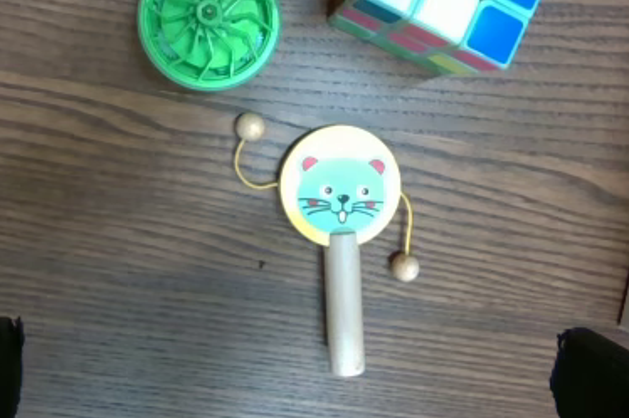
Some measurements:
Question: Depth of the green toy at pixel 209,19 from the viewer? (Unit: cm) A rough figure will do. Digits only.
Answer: 20

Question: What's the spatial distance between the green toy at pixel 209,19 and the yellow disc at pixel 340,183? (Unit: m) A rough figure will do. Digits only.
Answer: 0.08

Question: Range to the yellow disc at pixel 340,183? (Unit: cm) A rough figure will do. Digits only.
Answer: 22

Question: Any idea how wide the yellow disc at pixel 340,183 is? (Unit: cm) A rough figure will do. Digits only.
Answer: 5

